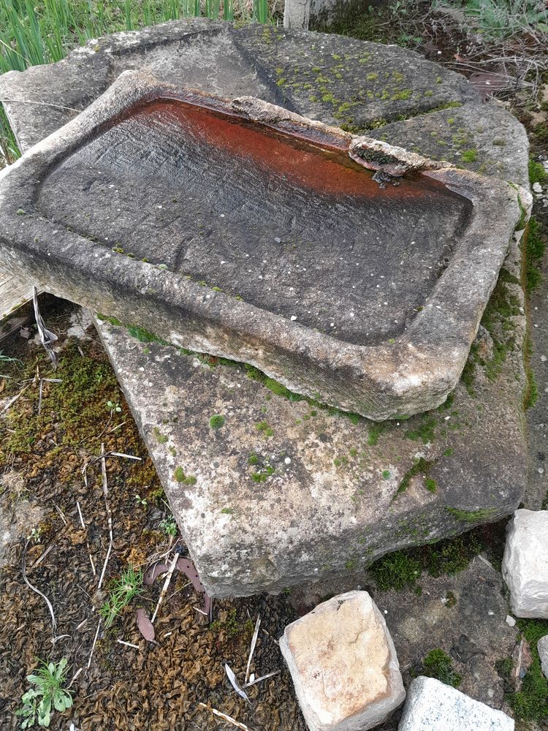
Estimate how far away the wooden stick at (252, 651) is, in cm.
108.2
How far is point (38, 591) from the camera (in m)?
1.130
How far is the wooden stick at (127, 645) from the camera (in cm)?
108.9
